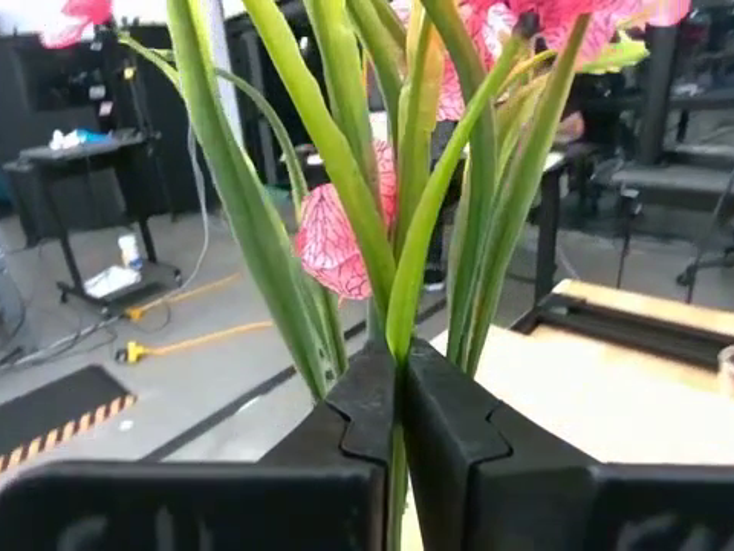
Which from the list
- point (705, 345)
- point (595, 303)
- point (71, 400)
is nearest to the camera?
point (705, 345)

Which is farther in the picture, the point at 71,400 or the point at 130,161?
the point at 130,161

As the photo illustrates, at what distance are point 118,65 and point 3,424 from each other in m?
2.03

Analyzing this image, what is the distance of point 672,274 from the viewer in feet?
9.69

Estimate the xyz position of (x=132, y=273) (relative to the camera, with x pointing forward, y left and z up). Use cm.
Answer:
(311.4, 152.0, 1.5)

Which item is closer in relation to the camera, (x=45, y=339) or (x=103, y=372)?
(x=103, y=372)

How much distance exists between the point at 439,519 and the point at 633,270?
335.5 centimetres

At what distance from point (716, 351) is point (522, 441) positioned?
0.73 metres

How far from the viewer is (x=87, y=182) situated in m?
3.05

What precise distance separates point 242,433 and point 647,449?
1766mm

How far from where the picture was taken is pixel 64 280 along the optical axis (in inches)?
134.23

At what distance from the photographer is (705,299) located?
2.65m

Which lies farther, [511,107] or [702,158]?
[702,158]

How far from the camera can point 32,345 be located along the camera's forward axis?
259.4 centimetres

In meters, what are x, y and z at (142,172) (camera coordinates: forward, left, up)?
(3.121, 1.451, 0.667)

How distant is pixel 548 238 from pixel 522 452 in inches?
95.22

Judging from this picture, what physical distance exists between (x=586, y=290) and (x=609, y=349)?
18.7cm

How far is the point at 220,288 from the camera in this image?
10.419ft

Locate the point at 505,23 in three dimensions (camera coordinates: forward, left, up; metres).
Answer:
(0.111, -0.030, 0.056)

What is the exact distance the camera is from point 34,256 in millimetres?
3866

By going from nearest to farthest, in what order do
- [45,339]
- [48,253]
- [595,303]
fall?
[595,303] → [45,339] → [48,253]

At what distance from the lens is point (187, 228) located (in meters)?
4.39

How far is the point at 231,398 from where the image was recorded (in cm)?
208.8
